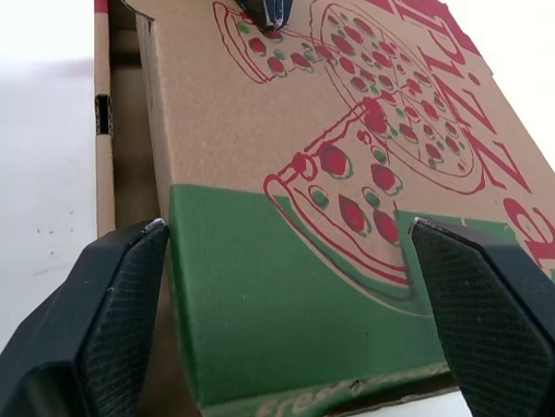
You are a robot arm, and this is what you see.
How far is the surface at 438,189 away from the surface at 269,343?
Around 4 in.
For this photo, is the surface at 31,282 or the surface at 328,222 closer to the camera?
That would be the surface at 328,222.
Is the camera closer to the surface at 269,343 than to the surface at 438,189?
Yes.
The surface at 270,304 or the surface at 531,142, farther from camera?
The surface at 531,142 lies farther out.
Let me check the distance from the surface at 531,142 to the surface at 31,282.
Straight line: 10 in.
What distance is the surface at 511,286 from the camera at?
I'd say 3 in.
